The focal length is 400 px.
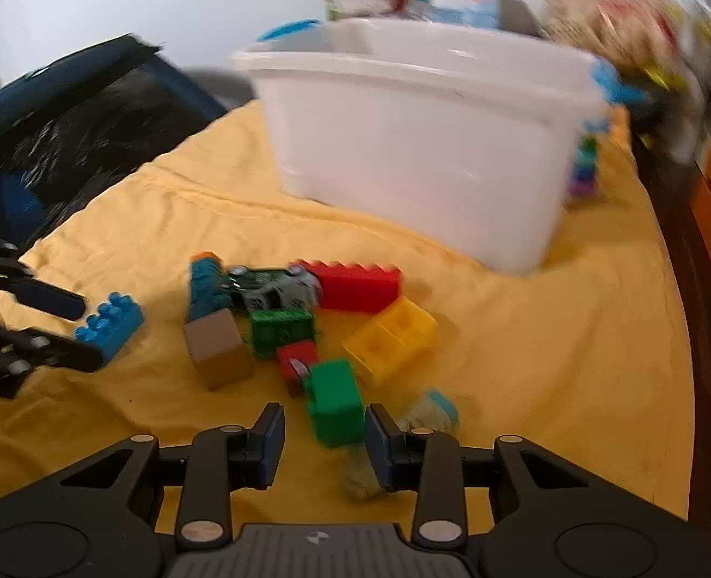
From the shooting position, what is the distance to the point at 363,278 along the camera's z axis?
0.781 ft

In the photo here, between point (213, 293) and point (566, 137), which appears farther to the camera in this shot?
point (213, 293)

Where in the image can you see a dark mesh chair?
(73, 131)

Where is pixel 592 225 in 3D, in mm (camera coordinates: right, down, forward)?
(202, -56, 304)

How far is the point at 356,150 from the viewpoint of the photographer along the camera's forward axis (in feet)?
0.905

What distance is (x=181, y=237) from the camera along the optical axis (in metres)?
0.315

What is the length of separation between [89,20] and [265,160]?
44.68 inches

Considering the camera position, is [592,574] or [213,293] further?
[213,293]

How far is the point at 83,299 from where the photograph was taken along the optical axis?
221 millimetres

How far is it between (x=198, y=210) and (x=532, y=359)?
0.953ft

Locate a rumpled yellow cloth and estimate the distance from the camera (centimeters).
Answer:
(520, 333), 22.9 centimeters

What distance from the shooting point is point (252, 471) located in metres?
0.087

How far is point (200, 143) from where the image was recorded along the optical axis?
0.458m

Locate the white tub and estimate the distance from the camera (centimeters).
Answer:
[415, 158], 25.2 centimeters

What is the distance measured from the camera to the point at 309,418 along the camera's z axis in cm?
19.7

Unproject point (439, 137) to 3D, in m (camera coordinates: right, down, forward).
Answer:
(0.051, -0.090, 0.230)

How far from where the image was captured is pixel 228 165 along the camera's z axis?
40.2cm

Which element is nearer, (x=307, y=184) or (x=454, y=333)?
(x=454, y=333)

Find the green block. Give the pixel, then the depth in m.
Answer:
(333, 401), 0.172 m

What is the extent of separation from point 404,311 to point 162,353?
0.480 ft

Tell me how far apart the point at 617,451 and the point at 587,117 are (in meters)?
0.166
